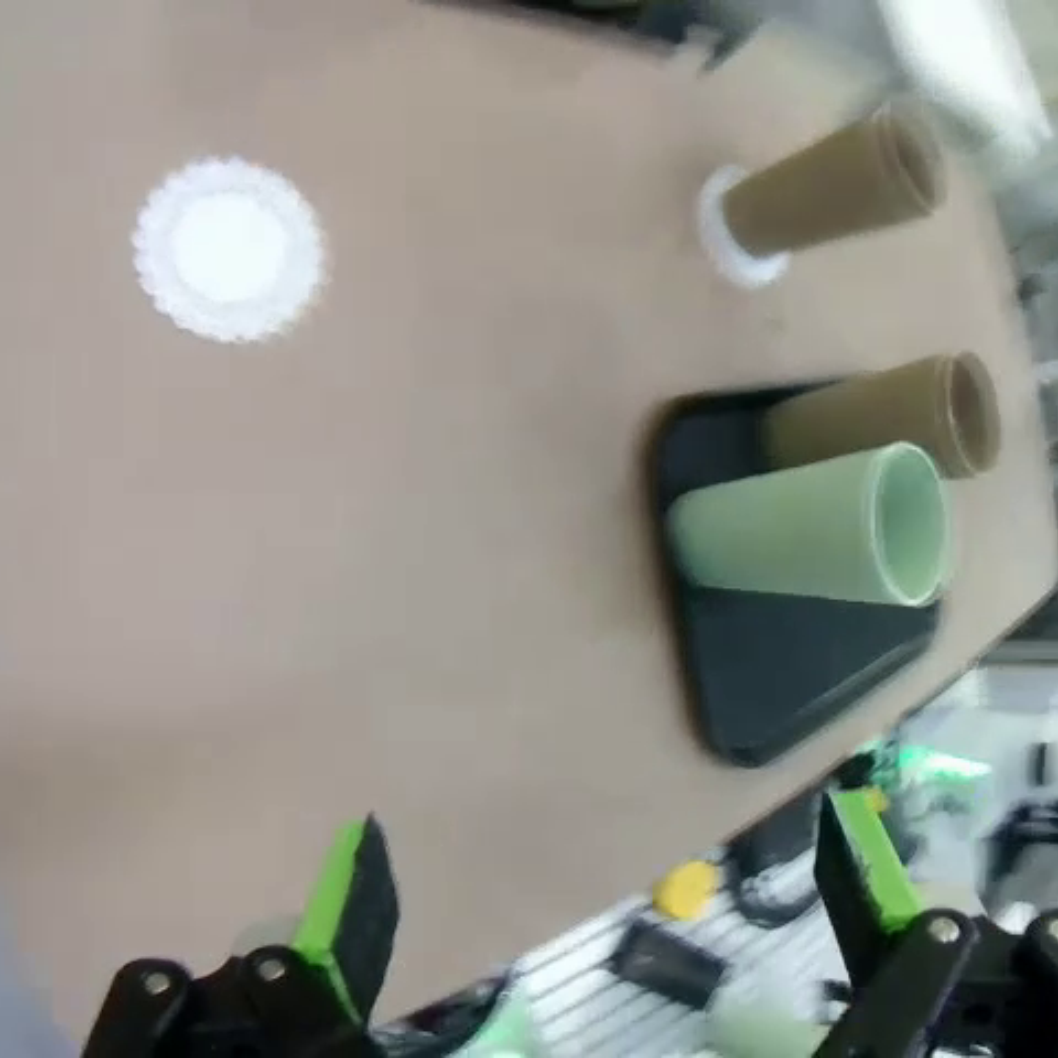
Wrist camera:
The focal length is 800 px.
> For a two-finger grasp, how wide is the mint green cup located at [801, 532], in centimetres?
7.4 centimetres
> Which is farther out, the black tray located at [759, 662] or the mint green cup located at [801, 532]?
the black tray
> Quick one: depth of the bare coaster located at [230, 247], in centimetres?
35.1 centimetres
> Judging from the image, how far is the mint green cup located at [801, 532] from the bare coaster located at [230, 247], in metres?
0.332 metres
